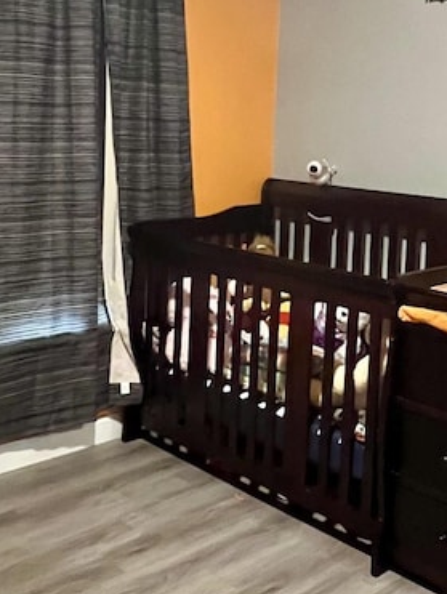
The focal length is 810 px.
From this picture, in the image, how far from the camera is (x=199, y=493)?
290 centimetres

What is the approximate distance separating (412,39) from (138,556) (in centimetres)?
202

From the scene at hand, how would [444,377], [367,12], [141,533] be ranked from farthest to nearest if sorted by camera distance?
[367,12] > [141,533] > [444,377]

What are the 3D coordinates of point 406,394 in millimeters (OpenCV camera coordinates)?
(507, 267, 2266)

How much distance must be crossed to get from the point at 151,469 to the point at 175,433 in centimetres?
15

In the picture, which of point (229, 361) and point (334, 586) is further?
point (229, 361)

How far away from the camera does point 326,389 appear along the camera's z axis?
255cm

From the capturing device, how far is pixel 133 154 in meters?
3.15

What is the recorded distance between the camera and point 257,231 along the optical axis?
3.58m

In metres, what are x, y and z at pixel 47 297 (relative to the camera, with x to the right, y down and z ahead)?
(-0.61, -0.01, 3.03)

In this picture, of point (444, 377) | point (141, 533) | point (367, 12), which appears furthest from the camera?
point (367, 12)

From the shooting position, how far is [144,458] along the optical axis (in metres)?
3.19

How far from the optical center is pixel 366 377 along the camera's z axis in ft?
8.09

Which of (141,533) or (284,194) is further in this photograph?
(284,194)

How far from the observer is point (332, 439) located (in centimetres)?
257

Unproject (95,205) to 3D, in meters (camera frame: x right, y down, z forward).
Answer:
(-0.47, -0.34, 3.07)

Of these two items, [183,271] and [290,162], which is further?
[290,162]

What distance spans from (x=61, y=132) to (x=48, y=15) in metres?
0.41

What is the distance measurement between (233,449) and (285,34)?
1798 mm

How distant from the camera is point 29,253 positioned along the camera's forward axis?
296 centimetres

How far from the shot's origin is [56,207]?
2.98 meters

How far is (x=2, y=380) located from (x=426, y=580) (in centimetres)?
155

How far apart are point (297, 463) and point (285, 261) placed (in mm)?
640
